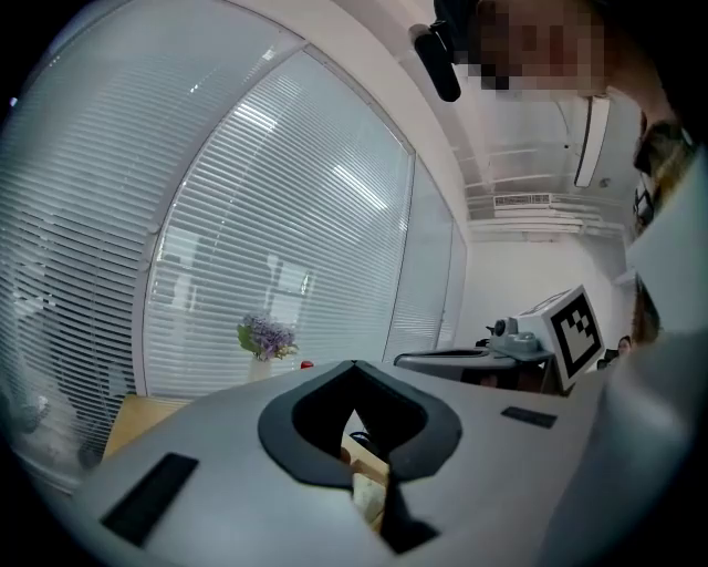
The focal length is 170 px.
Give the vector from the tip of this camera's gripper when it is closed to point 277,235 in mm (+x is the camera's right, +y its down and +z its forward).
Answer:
(-246, -198, 364)

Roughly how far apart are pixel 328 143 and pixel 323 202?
0.264 m

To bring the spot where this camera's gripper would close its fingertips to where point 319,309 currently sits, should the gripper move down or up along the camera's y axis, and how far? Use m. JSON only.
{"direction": "down", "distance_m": 0.046}

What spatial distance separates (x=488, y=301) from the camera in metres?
2.155

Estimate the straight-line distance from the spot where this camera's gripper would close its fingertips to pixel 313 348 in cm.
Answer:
54.4

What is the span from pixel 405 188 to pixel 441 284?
0.971m

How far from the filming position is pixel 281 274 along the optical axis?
496 millimetres

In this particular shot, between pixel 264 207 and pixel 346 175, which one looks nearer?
pixel 264 207

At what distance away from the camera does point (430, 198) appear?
1218 millimetres

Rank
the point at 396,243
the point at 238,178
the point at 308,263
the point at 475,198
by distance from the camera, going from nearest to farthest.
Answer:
the point at 238,178 → the point at 308,263 → the point at 396,243 → the point at 475,198

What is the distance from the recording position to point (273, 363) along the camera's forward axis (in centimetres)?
48.5

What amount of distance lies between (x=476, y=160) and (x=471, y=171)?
250 millimetres

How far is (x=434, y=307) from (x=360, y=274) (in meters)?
0.997

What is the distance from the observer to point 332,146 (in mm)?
567

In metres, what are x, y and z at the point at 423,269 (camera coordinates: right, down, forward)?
(0.499, -0.095, 1.171)

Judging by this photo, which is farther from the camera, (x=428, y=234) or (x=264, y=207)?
(x=428, y=234)

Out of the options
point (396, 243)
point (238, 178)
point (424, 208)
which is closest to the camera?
point (238, 178)

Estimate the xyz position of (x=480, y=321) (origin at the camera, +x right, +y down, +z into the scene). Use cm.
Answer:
(189.7, 59.3, 214.4)

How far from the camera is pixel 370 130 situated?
0.701 metres

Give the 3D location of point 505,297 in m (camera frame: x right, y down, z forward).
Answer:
(2.274, 0.225, 2.029)

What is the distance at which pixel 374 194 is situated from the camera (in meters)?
0.753

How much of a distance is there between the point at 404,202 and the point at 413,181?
228 millimetres

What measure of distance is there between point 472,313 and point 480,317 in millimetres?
129

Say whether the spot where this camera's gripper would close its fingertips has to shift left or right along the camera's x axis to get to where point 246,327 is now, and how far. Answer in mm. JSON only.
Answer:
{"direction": "left", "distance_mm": 264}

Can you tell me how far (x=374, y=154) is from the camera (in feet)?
2.410

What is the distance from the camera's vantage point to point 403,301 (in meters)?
0.999

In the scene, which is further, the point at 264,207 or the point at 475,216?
the point at 475,216
